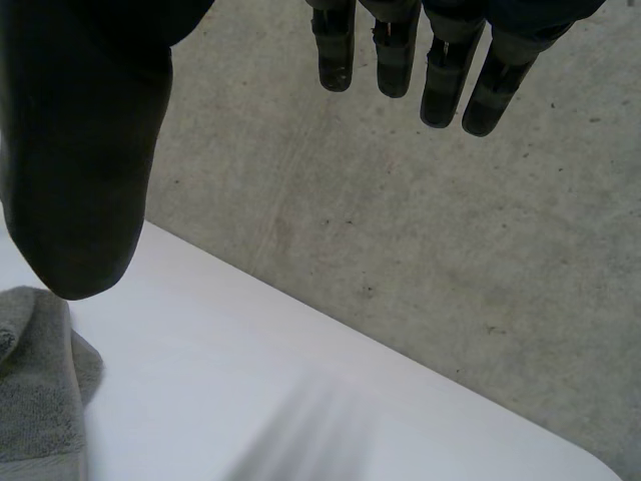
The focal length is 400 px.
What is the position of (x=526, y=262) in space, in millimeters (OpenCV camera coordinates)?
(318, 38, 595)

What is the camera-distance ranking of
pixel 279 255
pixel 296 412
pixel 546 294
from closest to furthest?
pixel 296 412 → pixel 546 294 → pixel 279 255

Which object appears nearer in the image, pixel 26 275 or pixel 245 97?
pixel 26 275

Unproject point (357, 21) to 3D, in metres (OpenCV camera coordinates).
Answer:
(0.065, -0.348, 0.633)

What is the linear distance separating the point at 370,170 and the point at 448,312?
26.3 cm

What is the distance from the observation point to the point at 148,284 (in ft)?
1.99

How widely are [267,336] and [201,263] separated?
0.688 feet

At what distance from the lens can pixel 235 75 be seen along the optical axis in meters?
0.71

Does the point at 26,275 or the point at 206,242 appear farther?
the point at 206,242

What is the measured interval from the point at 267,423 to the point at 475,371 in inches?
14.29

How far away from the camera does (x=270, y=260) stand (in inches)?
28.62

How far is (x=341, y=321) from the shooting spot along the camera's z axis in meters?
0.70

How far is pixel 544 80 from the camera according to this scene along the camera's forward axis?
1.837 feet

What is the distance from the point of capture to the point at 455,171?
61.2 cm

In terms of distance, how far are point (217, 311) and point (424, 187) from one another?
0.38 m

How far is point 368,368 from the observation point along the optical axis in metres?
0.60

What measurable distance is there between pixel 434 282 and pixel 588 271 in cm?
21.9

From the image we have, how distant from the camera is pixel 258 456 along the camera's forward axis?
0.41 meters

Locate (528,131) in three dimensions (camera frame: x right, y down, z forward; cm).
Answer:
(30.9, -15.4, 57.4)

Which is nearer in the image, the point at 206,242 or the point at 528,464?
the point at 528,464

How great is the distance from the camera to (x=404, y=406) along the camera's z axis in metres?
0.56

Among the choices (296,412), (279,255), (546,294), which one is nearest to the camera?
(296,412)

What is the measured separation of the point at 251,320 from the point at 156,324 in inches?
5.64
